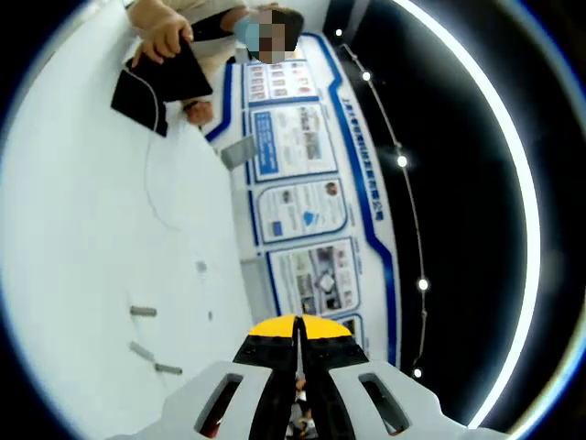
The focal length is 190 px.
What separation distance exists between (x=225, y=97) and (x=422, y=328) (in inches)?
185.76

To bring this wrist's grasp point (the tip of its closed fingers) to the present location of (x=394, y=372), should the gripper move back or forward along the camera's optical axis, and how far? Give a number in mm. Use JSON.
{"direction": "back", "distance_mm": 70}

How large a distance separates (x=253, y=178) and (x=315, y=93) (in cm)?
168.0

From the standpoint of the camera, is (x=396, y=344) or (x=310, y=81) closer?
(x=396, y=344)

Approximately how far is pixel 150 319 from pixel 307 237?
6.909ft

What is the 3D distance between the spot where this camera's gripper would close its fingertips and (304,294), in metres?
2.294

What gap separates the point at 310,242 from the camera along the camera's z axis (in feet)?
7.622

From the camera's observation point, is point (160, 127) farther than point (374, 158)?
No

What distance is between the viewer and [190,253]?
510mm

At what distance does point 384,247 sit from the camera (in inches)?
94.33

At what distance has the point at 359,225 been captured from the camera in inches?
94.00

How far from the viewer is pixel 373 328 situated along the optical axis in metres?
2.296

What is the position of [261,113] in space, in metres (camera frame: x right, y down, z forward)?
(-0.499, -1.591, 2.429)

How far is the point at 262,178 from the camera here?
2.349m

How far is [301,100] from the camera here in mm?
2489

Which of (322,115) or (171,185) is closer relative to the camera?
(171,185)

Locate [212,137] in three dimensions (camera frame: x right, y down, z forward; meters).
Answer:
(-1.176, -1.231, 2.365)

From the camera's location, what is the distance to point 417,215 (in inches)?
92.50

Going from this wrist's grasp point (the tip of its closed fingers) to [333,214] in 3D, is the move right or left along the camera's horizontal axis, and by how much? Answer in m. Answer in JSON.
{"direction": "right", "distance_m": 0.459}

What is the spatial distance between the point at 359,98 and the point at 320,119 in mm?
883

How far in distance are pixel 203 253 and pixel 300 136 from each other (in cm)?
226.0

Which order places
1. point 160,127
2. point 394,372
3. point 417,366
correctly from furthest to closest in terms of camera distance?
point 417,366
point 160,127
point 394,372

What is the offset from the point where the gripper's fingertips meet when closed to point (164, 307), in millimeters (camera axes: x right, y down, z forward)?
(-285, 119, 202)

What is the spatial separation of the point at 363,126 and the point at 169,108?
2.771m

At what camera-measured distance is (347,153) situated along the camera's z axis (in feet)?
8.055

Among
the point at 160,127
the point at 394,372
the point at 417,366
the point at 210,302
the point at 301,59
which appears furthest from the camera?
the point at 301,59

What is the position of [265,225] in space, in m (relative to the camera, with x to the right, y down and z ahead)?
(-0.373, 0.018, 2.303)
